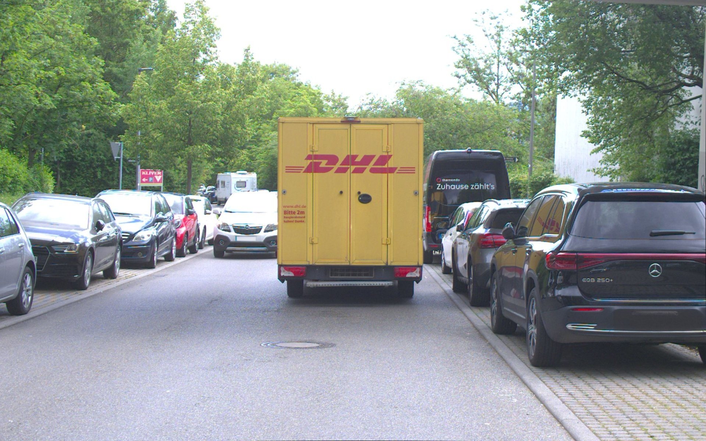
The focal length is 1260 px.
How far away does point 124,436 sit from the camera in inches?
317

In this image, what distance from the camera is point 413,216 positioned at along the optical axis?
17.6m

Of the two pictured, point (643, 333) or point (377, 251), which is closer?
point (643, 333)

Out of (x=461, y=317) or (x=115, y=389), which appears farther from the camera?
(x=461, y=317)

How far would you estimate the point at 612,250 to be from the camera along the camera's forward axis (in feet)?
34.3

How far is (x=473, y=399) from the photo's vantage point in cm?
973

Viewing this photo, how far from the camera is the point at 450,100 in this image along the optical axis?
5153 cm

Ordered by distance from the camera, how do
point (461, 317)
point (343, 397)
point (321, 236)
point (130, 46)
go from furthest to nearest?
1. point (130, 46)
2. point (321, 236)
3. point (461, 317)
4. point (343, 397)

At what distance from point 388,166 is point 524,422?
9114mm

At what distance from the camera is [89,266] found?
19.8m

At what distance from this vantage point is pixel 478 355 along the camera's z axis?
496 inches

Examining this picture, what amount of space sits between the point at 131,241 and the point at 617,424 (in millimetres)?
15976

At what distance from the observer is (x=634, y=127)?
2900 centimetres

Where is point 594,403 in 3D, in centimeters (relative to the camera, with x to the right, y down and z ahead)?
(184, 141, 953)

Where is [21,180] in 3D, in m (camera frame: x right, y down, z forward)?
(-11.07, -1.18, 42.39)

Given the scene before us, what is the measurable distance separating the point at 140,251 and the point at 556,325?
16050 mm

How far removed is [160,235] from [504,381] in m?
16.3

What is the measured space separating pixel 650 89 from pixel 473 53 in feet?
168

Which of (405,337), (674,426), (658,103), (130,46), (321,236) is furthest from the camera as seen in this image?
(130,46)

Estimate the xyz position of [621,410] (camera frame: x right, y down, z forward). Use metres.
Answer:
(1.94, 1.38, 9.03)

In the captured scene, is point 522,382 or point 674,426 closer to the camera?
point 674,426

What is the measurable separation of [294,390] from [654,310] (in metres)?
3.03

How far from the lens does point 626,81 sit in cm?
2894
